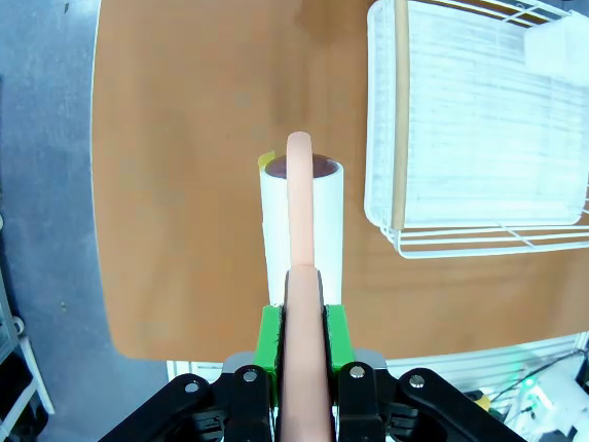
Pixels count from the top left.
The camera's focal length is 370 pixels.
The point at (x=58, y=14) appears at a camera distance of 1078 mm.
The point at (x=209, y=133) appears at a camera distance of 462 mm.
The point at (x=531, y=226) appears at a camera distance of 536 mm.
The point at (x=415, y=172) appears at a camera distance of 500 mm.
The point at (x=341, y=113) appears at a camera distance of 472 mm.
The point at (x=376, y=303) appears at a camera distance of 544 mm.
